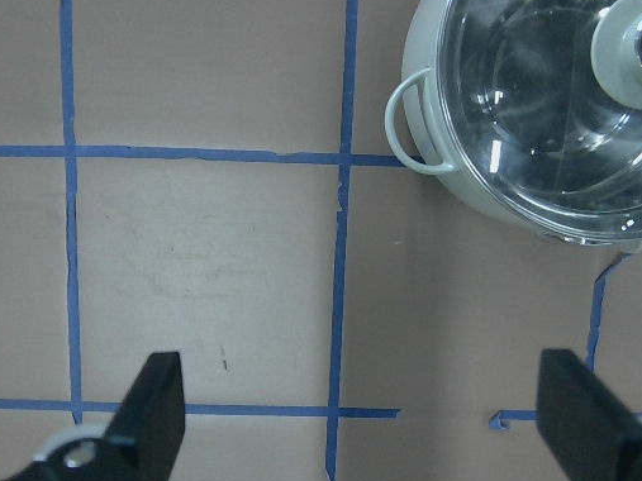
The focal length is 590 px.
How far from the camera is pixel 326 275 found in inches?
21.08

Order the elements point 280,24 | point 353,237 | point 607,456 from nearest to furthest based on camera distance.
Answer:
point 607,456 → point 280,24 → point 353,237

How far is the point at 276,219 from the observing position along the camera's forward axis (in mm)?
525

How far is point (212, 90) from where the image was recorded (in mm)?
502

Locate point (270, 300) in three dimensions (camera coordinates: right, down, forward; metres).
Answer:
(-0.046, 0.054, 0.539)

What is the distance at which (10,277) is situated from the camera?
0.527m

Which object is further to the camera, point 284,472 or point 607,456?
point 284,472

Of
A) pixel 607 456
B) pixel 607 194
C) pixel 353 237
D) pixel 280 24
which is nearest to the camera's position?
pixel 607 456

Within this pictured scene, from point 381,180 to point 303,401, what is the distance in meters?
0.218

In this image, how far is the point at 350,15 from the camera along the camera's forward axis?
494 mm

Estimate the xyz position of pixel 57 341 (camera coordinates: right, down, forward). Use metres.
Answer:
(-0.240, 0.092, 0.540)

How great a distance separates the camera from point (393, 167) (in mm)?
519

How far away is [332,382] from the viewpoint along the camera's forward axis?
55.4 centimetres

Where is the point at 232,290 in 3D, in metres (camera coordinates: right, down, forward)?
(-0.080, 0.045, 0.536)

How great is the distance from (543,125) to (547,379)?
14.58 inches

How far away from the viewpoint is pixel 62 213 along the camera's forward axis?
0.518 meters

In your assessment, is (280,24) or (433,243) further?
(433,243)

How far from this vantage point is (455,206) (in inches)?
20.75

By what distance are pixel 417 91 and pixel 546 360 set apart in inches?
11.76

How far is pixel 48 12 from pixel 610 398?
1.686ft

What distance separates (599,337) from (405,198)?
225mm

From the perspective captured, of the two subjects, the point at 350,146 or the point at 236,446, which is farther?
the point at 236,446
